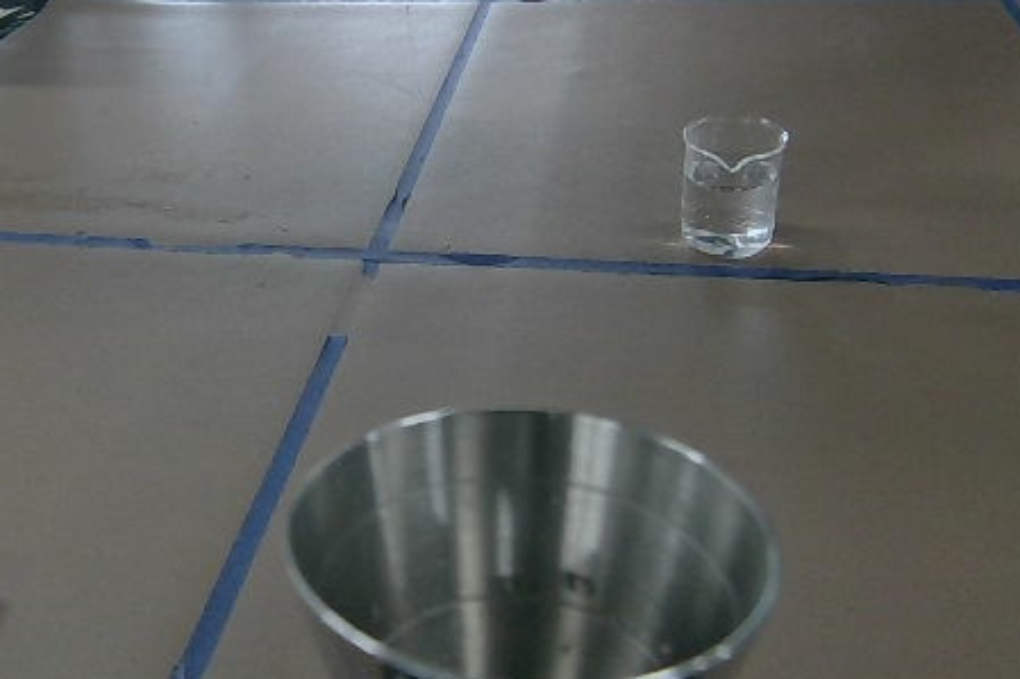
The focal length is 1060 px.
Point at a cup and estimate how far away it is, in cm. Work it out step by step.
Location: (732, 214)
Edge pixels: (685, 185), (778, 188)
Apparent size = sqrt((778 - 685)**2 + (188 - 185)**2) = 93 px
Physical size ~ 4.5 cm
Distance from the camera = focal length * physical size / apparent size = 1060 * 4.5 / 93 = 51.3 cm
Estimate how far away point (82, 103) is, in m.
0.77
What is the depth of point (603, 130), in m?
0.67
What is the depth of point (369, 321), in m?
0.51
